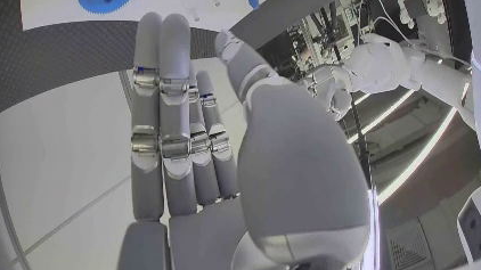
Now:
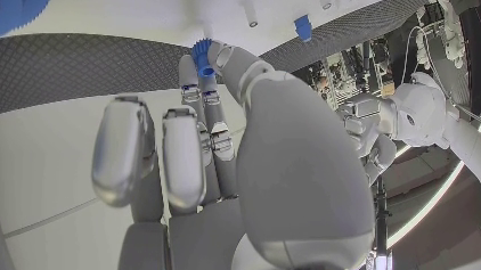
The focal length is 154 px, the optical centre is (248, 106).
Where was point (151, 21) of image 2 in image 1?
[163, 11]
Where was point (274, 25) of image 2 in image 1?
[233, 3]
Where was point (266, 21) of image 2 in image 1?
[225, 0]
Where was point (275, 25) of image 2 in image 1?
[233, 3]
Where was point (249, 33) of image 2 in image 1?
[216, 11]
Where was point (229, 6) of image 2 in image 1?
out of view
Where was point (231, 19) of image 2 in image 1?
[205, 4]
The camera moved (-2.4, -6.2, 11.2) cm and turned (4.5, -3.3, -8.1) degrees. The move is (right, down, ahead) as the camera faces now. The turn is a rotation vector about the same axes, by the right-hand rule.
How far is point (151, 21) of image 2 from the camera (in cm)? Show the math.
Match in image 1: (163, 11)
Lens distortion: too large to triangulate
Estimated depth ≈ 9.8 cm
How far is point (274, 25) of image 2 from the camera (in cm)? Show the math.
Match in image 1: (233, 3)
Lens distortion: too large to triangulate
Estimated depth ≈ 18.4 cm
